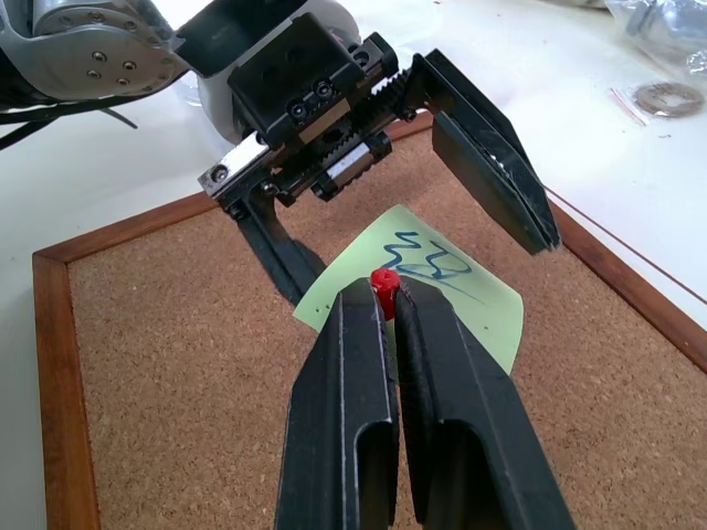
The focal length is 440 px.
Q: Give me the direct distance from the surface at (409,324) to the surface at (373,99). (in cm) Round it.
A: 10 centimeters
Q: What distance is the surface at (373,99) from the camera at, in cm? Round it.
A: 15 centimeters
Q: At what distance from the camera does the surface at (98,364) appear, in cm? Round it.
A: 22 centimeters
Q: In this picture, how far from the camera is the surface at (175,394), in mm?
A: 207 millimeters
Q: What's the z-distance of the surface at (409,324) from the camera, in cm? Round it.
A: 8 centimeters
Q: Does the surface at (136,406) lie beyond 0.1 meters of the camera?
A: yep
